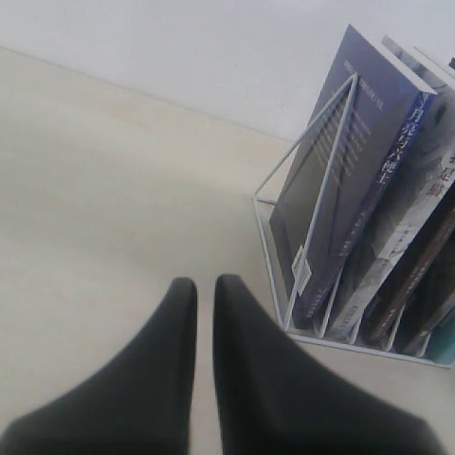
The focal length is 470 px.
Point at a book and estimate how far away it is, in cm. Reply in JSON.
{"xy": [391, 101], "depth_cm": 31.5}
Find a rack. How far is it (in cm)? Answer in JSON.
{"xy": [314, 336], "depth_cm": 38.8}
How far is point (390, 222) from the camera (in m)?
0.342
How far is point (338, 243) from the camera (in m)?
0.357
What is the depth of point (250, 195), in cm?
54.6
